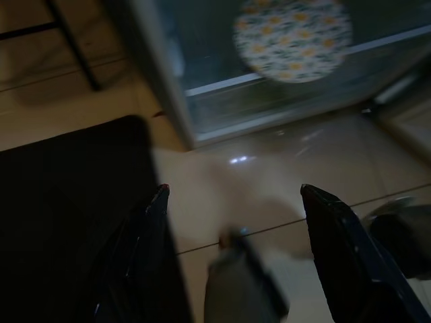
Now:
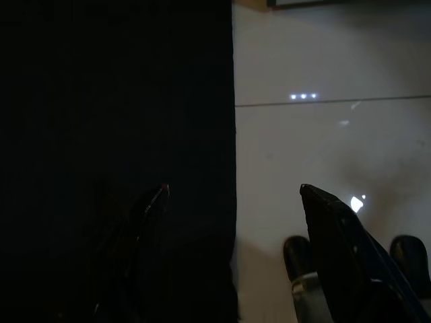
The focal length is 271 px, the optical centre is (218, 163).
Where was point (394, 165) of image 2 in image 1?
hidden
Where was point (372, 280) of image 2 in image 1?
on the gripper
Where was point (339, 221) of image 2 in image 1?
on the gripper
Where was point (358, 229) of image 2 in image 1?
on the gripper
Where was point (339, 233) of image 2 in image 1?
on the gripper
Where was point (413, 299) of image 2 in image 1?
on the gripper
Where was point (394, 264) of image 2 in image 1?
on the gripper
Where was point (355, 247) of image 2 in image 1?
on the gripper
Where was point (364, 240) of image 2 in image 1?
on the gripper
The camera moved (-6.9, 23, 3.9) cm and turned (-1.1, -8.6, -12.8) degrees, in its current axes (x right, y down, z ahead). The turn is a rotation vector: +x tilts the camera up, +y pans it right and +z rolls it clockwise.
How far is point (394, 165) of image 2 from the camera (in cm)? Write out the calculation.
Same point in image 1: hidden, so can't triangulate
Estimated depth ≈ 68.8 cm
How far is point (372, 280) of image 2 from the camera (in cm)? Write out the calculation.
Same point in image 1: it moves with the camera, so can't triangulate
Estimated depth ≈ 6.5 cm
